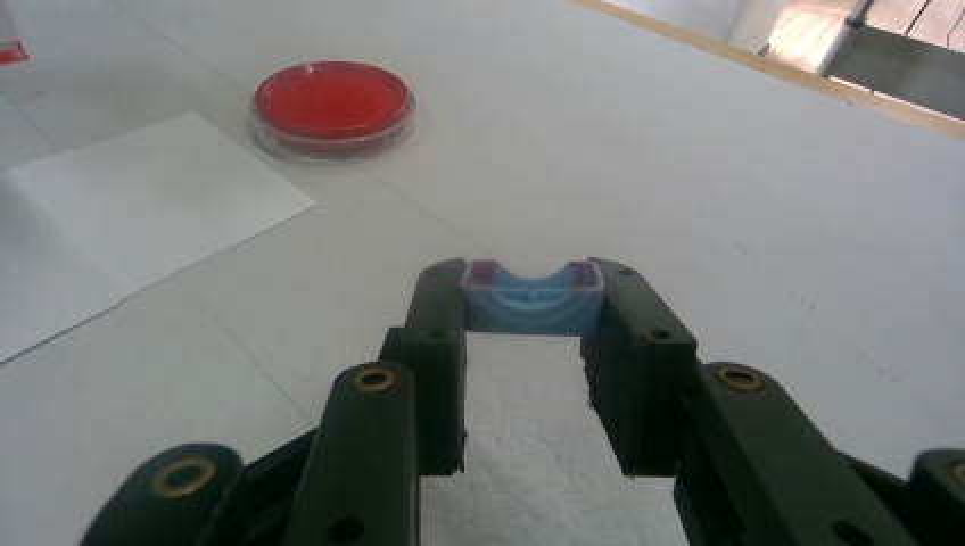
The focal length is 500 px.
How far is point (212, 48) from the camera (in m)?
0.306
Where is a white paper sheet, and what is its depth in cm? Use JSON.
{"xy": [121, 210], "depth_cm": 19.7}
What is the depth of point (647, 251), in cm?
20.9
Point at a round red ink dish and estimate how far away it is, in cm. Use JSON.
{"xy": [333, 108], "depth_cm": 24.4}
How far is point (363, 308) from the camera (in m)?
0.174
